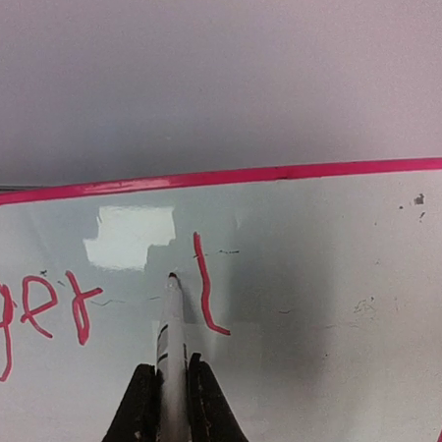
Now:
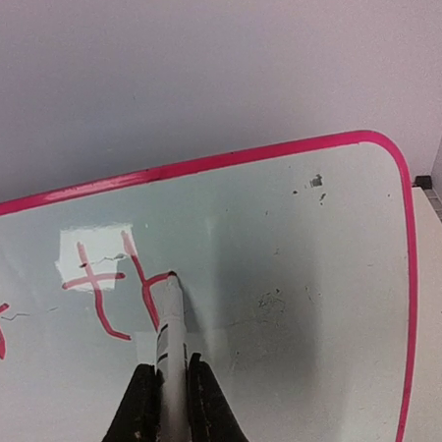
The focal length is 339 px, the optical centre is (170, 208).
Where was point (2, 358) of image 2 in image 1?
[83, 343]
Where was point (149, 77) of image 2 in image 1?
[220, 73]
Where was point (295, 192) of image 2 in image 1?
[400, 206]
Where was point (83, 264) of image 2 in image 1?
[197, 254]
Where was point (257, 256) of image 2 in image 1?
[362, 263]
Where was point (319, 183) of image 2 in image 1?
[420, 202]
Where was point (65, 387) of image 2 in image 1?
hidden
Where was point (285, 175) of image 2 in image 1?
[394, 190]
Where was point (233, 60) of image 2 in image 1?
[305, 67]
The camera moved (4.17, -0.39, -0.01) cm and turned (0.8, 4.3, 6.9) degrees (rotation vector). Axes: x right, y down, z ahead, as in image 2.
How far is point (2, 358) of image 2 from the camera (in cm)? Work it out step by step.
Same point in image 1: (83, 343)
Lens distortion: too large to triangulate
Depth by eye: about 15.0 cm
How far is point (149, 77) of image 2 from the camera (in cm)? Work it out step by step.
Same point in image 1: (220, 73)
Lens distortion: too large to triangulate
Depth by eye: about 43.4 cm
